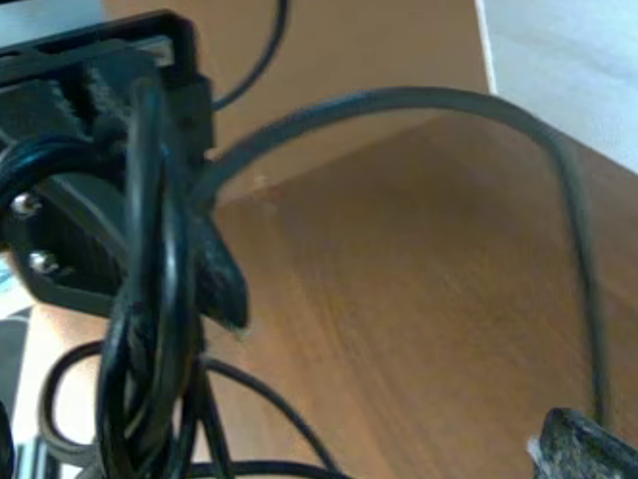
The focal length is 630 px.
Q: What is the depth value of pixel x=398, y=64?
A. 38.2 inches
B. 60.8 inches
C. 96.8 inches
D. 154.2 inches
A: A.
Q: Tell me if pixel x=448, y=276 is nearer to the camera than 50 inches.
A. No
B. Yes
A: B.
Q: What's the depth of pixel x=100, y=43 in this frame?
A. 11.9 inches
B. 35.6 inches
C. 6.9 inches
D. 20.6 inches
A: C.
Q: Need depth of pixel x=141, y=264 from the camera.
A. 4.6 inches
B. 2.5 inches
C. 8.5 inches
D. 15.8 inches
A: A.
